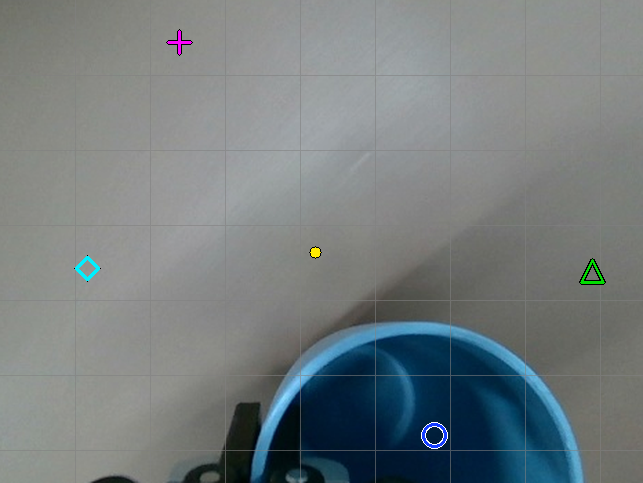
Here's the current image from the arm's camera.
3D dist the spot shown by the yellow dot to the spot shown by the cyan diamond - 10.1 cm
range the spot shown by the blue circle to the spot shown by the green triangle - 9.4 cm
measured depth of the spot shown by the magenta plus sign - 22.1 cm
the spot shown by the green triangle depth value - 22.4 cm
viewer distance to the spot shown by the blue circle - 20.4 cm
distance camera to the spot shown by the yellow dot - 22.7 cm
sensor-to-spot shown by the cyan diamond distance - 23.2 cm
